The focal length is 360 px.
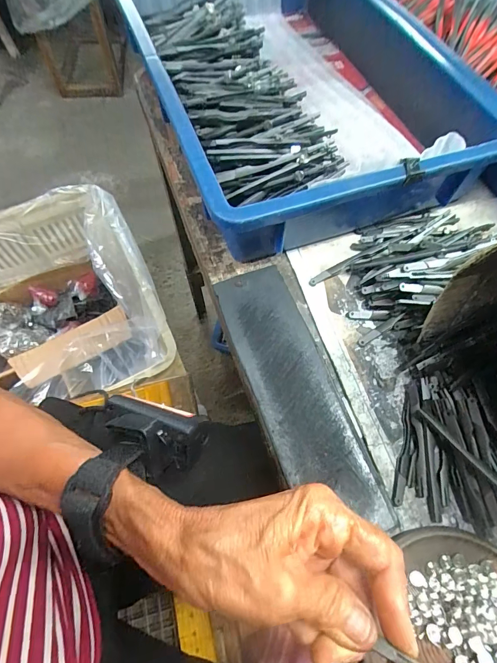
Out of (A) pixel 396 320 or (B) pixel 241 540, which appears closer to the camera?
(B) pixel 241 540

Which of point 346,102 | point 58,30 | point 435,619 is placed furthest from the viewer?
point 58,30

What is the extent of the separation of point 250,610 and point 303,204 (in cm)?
24.1

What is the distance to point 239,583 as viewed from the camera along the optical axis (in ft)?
0.517

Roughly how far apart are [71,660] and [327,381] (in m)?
0.253

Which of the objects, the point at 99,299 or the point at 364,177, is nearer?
the point at 364,177

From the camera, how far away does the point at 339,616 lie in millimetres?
167

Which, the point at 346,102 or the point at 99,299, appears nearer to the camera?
the point at 346,102

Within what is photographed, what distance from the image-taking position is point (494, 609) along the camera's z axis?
0.686ft

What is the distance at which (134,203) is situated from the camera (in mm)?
1164

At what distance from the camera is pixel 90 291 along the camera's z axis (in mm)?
892

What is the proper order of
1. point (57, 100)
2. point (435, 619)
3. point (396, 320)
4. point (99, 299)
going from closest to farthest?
point (435, 619) < point (396, 320) < point (99, 299) < point (57, 100)

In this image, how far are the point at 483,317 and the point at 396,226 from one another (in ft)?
0.420

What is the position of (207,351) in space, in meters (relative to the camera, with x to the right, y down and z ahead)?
(-0.104, 0.050, 0.966)

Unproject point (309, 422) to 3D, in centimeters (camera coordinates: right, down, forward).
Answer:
(4.3, 6.4, 25.8)

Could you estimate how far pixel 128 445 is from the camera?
0.226 metres

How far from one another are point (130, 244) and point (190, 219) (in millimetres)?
373

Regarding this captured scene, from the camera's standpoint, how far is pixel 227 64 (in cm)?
34.4

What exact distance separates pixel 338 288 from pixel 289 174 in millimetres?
105

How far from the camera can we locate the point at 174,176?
377 millimetres

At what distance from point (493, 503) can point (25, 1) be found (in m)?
1.488

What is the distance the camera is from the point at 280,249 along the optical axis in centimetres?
32.0

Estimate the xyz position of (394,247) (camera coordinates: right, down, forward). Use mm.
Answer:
(131, -75, 317)
